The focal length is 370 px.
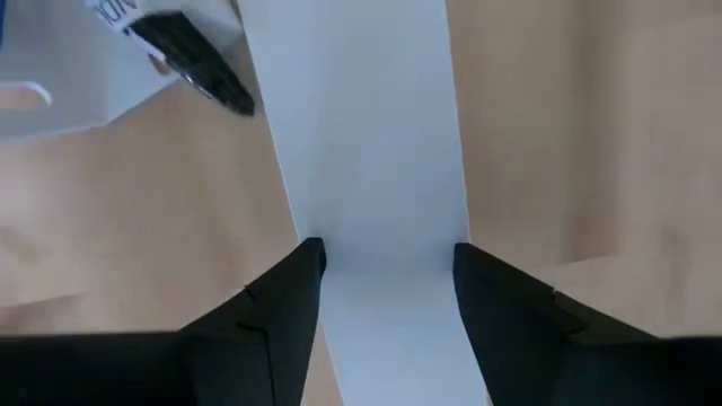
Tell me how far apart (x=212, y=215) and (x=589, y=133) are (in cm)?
9.6

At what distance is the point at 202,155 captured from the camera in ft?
0.294

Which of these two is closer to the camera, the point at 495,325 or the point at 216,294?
the point at 495,325

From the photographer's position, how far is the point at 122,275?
10.2 centimetres

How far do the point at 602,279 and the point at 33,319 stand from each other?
0.547 feet

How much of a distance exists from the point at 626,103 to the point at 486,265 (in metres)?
0.050

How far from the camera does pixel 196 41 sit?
0.269ft

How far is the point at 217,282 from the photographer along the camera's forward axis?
103 millimetres

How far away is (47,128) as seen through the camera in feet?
0.289

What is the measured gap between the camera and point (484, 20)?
0.257 feet

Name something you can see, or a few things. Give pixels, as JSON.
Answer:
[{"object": "flat white strip", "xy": [361, 148]}]

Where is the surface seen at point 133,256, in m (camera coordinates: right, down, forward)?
(-0.062, 0.015, 0.100)

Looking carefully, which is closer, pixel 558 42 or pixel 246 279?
pixel 558 42

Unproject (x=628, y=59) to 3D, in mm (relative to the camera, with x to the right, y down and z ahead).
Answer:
(61, -32, 81)

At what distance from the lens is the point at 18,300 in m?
0.106

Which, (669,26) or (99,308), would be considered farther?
(99,308)

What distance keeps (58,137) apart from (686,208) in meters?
0.160

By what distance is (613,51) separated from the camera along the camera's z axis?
0.080 metres
